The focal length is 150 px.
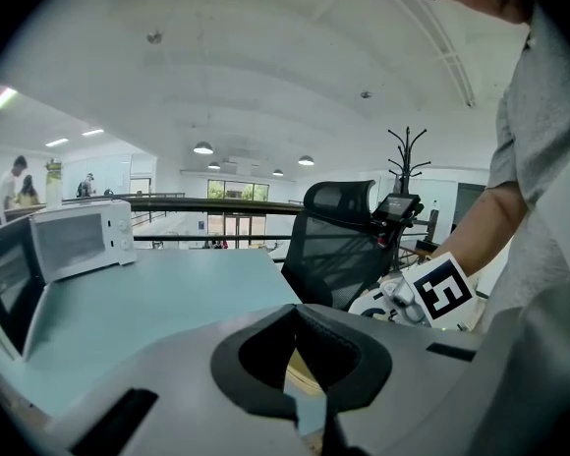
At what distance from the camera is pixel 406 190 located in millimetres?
891

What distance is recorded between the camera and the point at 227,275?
1.746ft

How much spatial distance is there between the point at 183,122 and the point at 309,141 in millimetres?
4163

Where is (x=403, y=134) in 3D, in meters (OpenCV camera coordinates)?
(3.031, -2.472, 2.827)

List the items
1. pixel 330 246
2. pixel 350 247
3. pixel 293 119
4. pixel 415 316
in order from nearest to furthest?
pixel 415 316 < pixel 350 247 < pixel 330 246 < pixel 293 119

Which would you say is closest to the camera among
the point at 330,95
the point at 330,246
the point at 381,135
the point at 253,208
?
the point at 330,246

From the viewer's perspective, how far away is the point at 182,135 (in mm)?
4044

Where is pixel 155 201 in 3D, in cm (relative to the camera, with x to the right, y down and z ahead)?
(-72.2, -14.9, 68.1)

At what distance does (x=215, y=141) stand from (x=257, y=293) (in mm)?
5980

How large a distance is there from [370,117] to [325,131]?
1.44m

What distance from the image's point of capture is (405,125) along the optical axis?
8.708ft

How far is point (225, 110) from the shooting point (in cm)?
329.7

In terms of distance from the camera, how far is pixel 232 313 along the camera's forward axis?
0.35 meters

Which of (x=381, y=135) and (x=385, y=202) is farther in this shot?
(x=381, y=135)

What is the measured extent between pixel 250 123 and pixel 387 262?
508.1 cm

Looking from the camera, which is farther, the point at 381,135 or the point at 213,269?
the point at 381,135

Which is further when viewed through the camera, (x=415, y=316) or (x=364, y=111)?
(x=364, y=111)

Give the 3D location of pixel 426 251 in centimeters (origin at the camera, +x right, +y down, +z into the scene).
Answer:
(141.2, 22.5, 112.6)

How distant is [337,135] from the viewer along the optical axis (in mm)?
4256

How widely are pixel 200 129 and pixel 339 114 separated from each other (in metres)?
4.19

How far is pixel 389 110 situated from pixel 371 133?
3.101ft

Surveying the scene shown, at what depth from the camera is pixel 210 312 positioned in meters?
0.35

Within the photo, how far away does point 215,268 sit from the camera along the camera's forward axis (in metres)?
0.57
